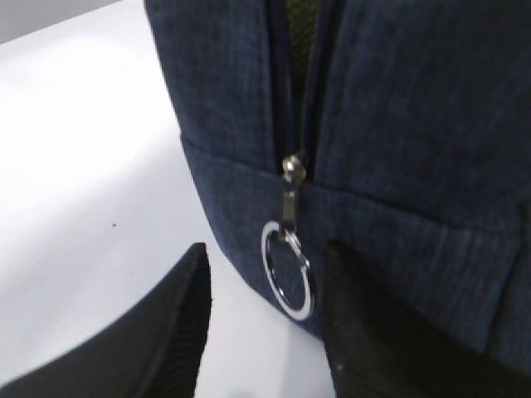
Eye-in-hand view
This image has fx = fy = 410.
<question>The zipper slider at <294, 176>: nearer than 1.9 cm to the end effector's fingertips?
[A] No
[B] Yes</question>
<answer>A</answer>
